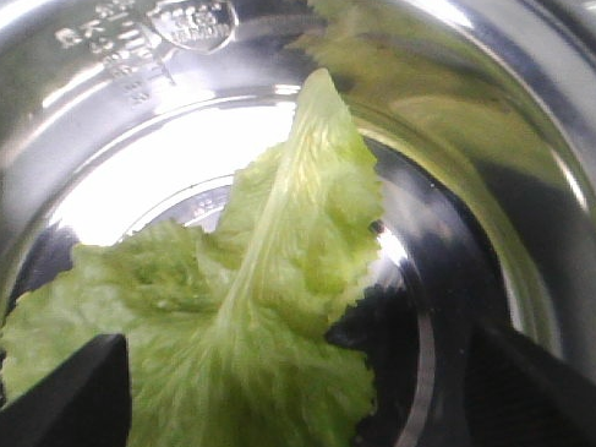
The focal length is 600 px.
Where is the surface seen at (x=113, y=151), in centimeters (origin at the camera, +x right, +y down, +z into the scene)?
(-7.3, -2.8, 23.8)

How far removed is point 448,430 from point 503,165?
82mm

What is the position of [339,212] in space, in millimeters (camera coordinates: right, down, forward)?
(14, -4, 211)

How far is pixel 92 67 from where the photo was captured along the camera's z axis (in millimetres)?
211

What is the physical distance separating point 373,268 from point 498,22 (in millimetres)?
98

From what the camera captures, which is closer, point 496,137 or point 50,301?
point 496,137

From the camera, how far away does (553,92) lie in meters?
0.155

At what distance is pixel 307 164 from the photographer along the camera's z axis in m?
0.210

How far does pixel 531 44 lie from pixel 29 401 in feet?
0.462

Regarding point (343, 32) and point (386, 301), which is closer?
point (343, 32)

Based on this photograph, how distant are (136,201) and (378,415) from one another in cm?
12.4

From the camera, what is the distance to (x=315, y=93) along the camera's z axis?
21.1 cm

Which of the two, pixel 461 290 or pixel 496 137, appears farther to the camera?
pixel 461 290

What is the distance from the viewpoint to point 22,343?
0.223m

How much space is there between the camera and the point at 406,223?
8.80 inches

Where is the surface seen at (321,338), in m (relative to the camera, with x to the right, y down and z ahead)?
(0.008, 0.040, 0.209)

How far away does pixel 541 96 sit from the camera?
0.515ft

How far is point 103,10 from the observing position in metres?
0.193

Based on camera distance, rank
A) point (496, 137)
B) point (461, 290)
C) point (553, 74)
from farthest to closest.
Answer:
1. point (461, 290)
2. point (496, 137)
3. point (553, 74)

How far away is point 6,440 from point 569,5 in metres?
0.153

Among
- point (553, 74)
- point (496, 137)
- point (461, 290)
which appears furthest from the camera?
point (461, 290)

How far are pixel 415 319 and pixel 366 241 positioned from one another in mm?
35

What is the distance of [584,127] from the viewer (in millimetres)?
151
